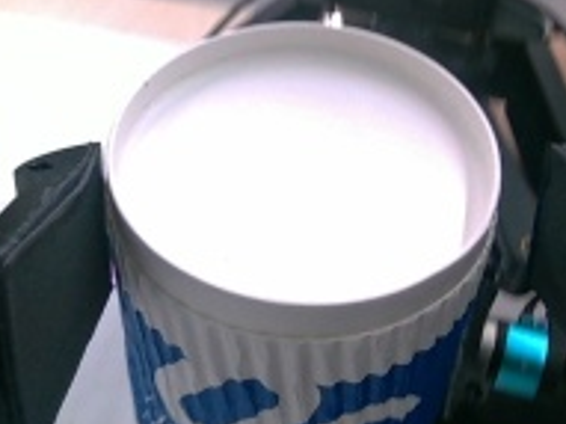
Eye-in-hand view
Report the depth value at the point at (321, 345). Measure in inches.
~3.0in.
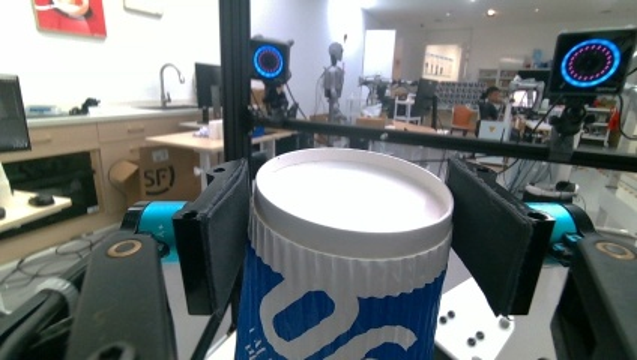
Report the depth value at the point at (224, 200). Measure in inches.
~3.1in.
